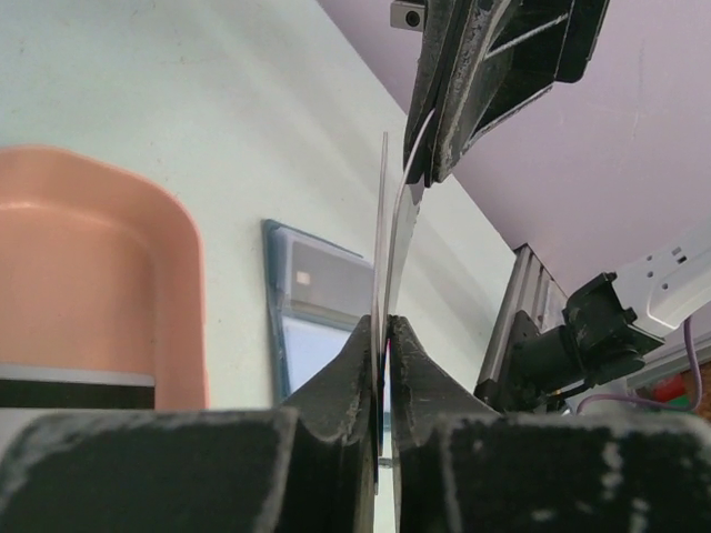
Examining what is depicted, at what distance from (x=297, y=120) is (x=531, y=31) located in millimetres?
369

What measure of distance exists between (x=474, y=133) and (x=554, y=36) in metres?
0.054

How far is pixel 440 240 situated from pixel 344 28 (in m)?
0.417

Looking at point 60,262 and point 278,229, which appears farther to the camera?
point 278,229

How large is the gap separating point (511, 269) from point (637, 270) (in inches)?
9.96

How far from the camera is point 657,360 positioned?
0.748m

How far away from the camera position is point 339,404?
0.080 m

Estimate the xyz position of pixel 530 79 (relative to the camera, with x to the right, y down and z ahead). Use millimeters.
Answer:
(62, -66, 164)

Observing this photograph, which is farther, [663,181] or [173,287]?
[663,181]

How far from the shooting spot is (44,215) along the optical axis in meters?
0.256

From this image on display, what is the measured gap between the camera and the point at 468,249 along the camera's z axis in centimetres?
62.1

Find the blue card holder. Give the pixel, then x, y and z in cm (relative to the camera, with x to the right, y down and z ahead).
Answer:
(310, 322), at (-3.1, 3.9, 33.8)

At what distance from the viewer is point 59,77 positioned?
0.315m

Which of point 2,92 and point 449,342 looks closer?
point 2,92

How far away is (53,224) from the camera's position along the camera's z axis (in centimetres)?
25.8

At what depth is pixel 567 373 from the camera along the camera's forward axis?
0.486 metres

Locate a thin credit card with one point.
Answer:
[381, 222]

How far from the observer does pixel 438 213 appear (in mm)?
613

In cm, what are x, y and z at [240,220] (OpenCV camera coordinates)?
(-8.4, -3.4, 35.9)
